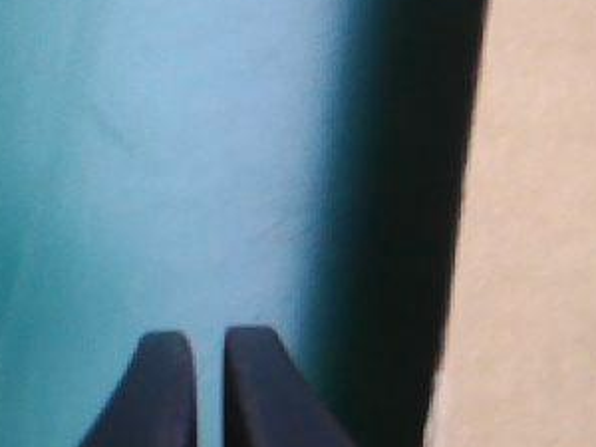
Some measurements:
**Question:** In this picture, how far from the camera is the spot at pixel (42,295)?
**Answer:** Roughly 0.251 m.

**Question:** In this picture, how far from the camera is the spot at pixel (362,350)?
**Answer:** Roughly 0.281 m.

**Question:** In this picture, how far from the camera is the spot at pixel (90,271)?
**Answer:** Roughly 0.255 m.

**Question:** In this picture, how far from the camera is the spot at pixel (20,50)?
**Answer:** Roughly 0.245 m.

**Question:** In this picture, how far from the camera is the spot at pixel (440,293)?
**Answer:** Roughly 0.287 m.

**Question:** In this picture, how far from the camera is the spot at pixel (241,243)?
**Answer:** Roughly 0.267 m.

